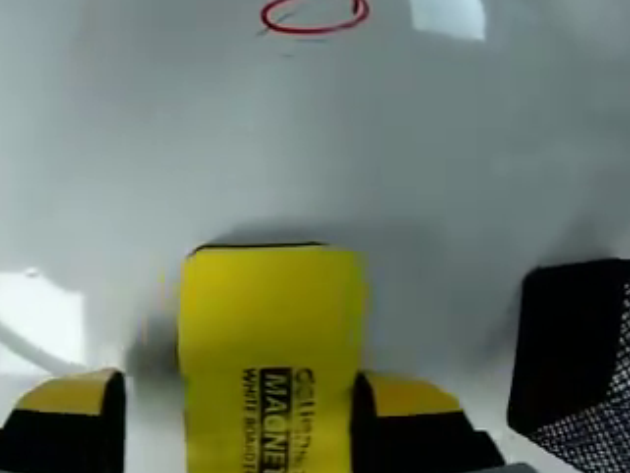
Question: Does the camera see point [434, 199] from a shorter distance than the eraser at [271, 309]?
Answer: No

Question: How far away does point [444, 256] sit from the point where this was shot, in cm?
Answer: About 14.6 cm.

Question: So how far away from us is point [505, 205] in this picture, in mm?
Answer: It's about 153 mm away.

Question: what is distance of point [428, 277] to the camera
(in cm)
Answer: Depth: 14.5 cm.

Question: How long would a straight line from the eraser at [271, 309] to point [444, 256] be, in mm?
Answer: Just about 70 mm.

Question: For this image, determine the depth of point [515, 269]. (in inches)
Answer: Close to 6.1 in.

